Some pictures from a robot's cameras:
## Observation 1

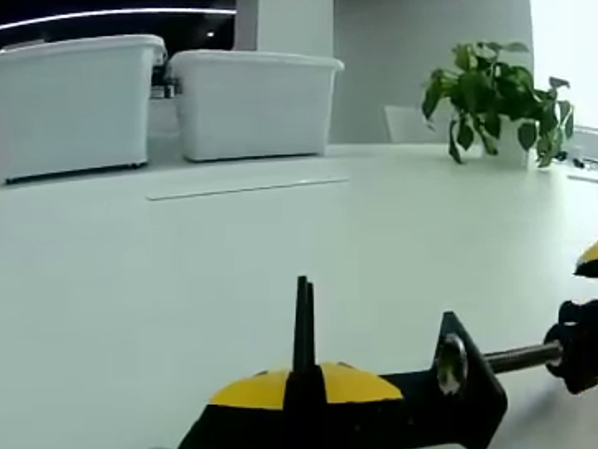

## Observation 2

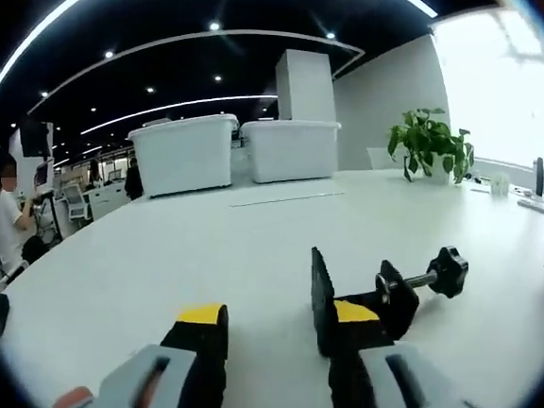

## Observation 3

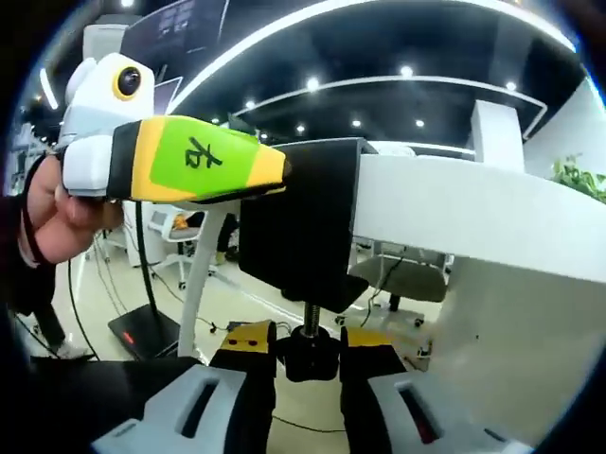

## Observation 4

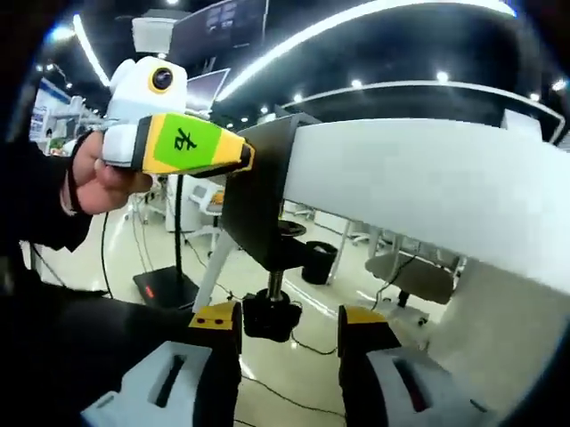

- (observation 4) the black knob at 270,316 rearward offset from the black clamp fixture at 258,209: 3.0 cm
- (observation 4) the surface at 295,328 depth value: 86.3 cm
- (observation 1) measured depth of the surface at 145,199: 42.1 cm
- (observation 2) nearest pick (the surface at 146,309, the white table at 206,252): The surface at 146,309
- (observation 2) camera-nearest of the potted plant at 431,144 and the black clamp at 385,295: The black clamp
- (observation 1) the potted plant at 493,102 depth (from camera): 67.1 cm
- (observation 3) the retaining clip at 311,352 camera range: 8.8 cm
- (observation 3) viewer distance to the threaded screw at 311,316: 9.2 cm
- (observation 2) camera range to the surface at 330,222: 30.4 cm
